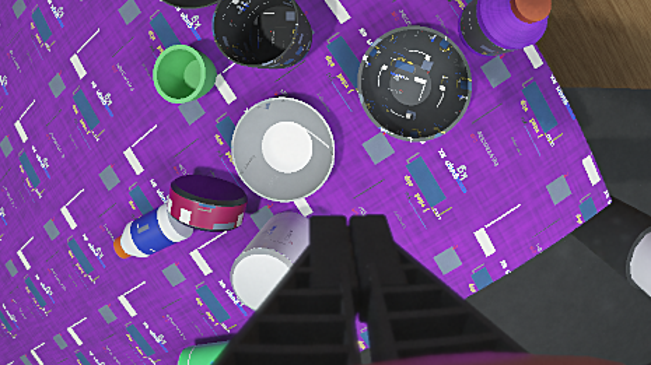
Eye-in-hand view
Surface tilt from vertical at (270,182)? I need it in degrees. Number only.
47
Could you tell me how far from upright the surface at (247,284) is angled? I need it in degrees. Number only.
90
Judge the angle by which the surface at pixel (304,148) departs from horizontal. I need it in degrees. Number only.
1
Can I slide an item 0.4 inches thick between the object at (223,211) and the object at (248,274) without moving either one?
Yes
